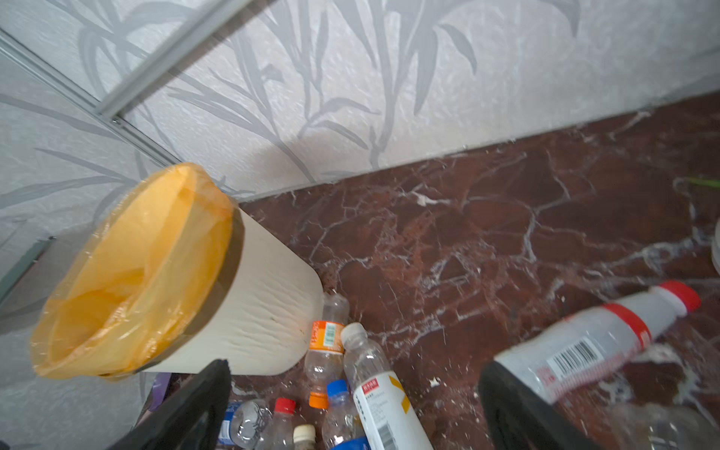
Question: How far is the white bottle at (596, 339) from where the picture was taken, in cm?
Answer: 25.3 centimetres.

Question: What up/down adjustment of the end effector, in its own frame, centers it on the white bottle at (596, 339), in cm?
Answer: 12.0 centimetres down.

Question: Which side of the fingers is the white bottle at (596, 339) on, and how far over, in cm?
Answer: 24.4 centimetres right.

